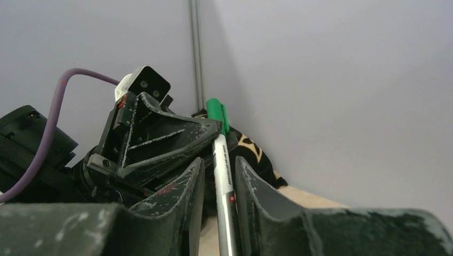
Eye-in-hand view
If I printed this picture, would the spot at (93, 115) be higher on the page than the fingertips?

Yes

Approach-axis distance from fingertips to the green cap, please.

0.046 metres

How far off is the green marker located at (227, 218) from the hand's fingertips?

0.038 metres

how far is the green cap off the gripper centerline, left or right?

Left 0.004 metres

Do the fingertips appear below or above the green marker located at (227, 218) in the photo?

Above

